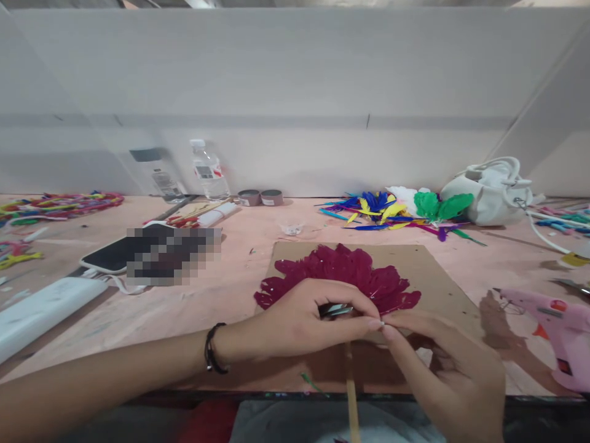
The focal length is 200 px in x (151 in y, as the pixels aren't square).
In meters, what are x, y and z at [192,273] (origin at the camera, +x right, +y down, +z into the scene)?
(-0.189, 0.131, 0.394)

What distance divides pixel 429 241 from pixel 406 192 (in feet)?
0.782

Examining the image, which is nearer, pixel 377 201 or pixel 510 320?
pixel 510 320

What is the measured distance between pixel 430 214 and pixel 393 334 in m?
0.431

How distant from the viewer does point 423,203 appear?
1.615 ft

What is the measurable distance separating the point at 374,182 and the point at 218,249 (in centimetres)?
50.6

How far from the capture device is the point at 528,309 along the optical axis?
21.2 centimetres

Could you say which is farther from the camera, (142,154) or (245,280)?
(142,154)

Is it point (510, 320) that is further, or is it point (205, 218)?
point (205, 218)

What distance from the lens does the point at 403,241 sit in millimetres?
411

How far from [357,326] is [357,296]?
0.031m

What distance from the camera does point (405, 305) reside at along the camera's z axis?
265mm

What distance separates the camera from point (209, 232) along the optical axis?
0.419 m

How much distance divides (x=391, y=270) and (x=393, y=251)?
0.217 ft

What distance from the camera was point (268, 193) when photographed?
61.0 centimetres

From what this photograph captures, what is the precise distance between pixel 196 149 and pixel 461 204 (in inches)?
26.99

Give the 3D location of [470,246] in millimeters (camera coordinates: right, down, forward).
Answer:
(380, 72, 381)

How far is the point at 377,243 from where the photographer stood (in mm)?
408

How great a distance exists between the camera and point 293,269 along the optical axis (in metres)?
0.345

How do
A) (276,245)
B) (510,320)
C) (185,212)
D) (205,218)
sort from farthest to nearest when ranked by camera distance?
(185,212)
(205,218)
(276,245)
(510,320)

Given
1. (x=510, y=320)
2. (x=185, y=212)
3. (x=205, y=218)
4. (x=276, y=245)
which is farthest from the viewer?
(x=185, y=212)

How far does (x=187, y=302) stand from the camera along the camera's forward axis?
1.018 ft

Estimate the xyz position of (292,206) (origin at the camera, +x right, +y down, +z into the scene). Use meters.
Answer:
(-0.003, -0.057, 0.595)
